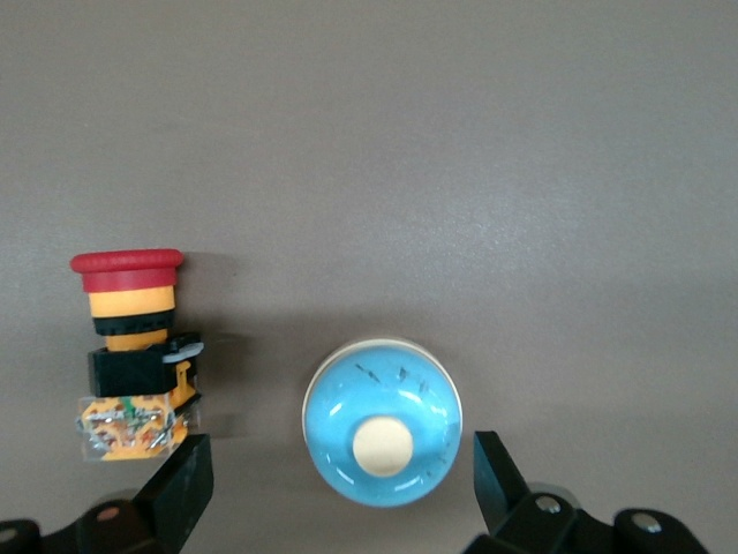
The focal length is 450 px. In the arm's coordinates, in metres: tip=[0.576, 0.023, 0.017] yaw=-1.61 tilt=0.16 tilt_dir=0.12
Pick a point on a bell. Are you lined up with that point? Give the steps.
Bell: at (384, 423)
Spot straight below the gripper: (342, 441)
Error right in the image ≈ 0.016 m
Error up in the image ≈ 0.010 m
Image right, in the arm's axes = (cos(yaw), sin(yaw)) = (cos(-1.61), sin(-1.61)) = (-0.039, -0.999)
Image up, in the arm's axes = (-sin(yaw), cos(yaw)) = (0.999, -0.039)
Move = error right × image right + error up × image up = 0.016 × (-0.039, -0.999) + 0.010 × (0.999, -0.039) = (0.009, -0.016) m
New position = tip + move = (0.576, 0.023) + (0.009, -0.016) = (0.585, 0.007) m
Distance to move = √(0.009² + (-0.016)²) = 0.018 m
Lined up (within 0.02 m)? 0.018 < 0.02, so yes
